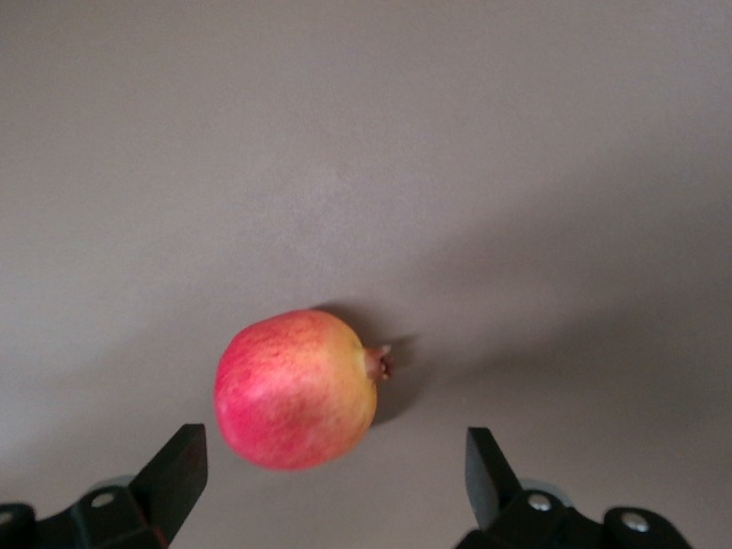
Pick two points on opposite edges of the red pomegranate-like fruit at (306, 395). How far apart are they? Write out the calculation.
Physical size ≈ 7.4 cm
Opposite edges: (223, 354), (369, 427)
Size in the image = sqrt((369 - 223)^2 + (427 - 354)^2) = 163 px
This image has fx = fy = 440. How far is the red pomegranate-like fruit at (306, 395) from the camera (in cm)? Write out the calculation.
Distance = focal length * physical size / size in the image = 440 * 7.4 / 163 = 20.0 cm
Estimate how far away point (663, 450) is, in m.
0.222
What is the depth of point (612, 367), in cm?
22.3
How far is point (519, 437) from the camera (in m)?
0.236
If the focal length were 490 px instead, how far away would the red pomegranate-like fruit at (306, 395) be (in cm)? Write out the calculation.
Distance = focal length * physical size / size in the image = 490 * 7.4 / 163 = 22.2 cm
